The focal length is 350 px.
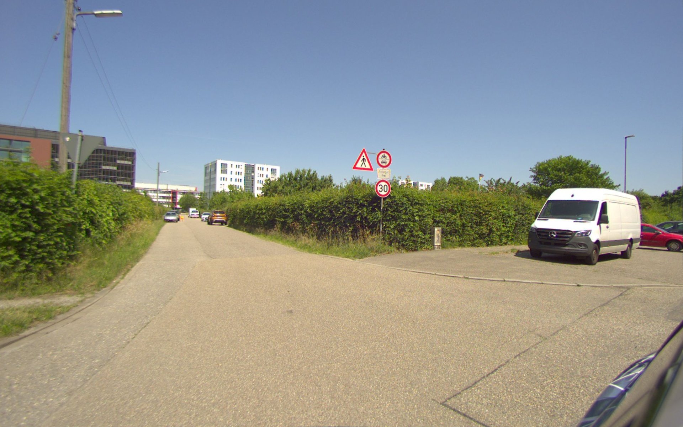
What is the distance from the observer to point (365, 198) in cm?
1268

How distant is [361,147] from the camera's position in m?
14.2

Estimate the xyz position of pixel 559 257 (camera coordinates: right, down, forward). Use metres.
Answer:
(7.79, 1.63, 12.38)

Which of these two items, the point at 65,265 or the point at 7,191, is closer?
the point at 7,191

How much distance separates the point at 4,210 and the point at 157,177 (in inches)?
1928

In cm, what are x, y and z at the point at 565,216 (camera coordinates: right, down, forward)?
(784, 25, 1213)

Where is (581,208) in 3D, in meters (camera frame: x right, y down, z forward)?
(9.16, -0.04, 13.24)

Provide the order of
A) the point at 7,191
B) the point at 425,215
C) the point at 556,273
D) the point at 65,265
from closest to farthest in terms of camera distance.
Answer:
the point at 7,191
the point at 65,265
the point at 556,273
the point at 425,215

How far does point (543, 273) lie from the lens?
8.64 meters

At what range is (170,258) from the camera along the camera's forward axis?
11125 millimetres

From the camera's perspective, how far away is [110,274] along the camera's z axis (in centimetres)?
719

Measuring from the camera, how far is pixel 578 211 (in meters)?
13.2

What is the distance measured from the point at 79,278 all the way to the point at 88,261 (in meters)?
1.42

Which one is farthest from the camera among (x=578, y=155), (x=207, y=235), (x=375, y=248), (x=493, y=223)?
(x=578, y=155)

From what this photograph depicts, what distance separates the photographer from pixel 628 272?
9868 mm

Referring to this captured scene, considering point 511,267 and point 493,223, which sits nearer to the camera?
point 511,267

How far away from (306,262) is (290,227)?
877 centimetres

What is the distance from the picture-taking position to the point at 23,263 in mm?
6053

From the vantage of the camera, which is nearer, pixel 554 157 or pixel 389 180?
pixel 389 180

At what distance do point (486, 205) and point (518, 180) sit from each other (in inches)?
1179

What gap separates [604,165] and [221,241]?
1882 inches

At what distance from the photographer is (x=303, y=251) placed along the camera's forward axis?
13540 mm

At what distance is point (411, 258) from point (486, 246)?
19.1ft
